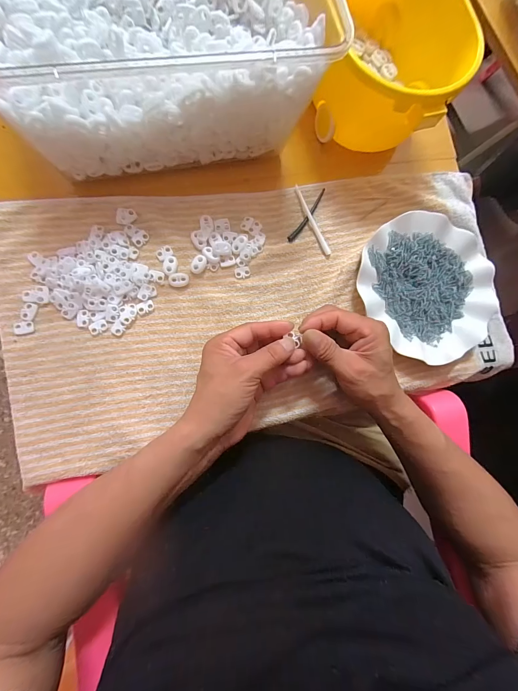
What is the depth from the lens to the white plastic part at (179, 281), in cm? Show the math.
Edge pixels: (167, 280), (189, 280)
Real span parallel to the image plane ≈ 2.4 cm
Apparent span = 189 − 167 = 22 px
Focal length ≈ 290 px
Distance = focal length × real span / apparent span = 290 × 2.4 / 22 = 31.6 cm
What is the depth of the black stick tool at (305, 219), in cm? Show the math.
Edge pixels: (325, 190), (287, 241)
Real span parallel to the image plane ≈ 8.0 cm
Apparent span = √((325 − 287)² + (241 − 190)²) = 64 px
Distance = focal length × real span / apparent span = 290 × 8.0 / 64 = 36.2 cm
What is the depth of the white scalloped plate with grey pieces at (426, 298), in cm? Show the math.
Edge pixels: (426, 212), (427, 364)
Real span parallel to the image plane ≈ 19.5 cm
Apparent span = √((427 − 426)² + (364 − 212)²) = 152 px
Distance = focal length × real span / apparent span = 290 × 19.5 / 152 = 37.2 cm
